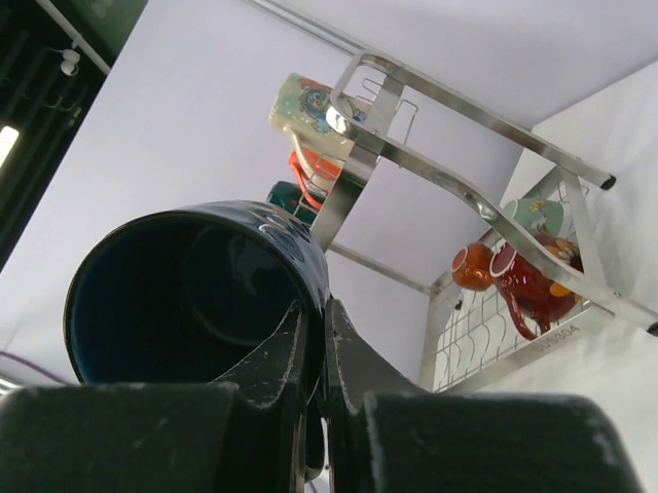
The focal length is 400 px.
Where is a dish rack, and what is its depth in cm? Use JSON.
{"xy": [474, 344], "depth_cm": 71.1}
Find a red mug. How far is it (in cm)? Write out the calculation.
Location: (471, 261)
Endpoints: (470, 288), (473, 243)
Size in pixels = √((473 - 470)² + (288 - 243)²) = 45 px
Actual size ≈ 7.6 cm
Depth = focal length · actual size / size in pixels = 400 · 7.6 / 45 = 67.6 cm
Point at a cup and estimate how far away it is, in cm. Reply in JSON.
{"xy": [188, 287], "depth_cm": 18.0}
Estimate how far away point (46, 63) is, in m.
2.16
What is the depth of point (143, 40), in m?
0.90
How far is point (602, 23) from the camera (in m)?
0.61
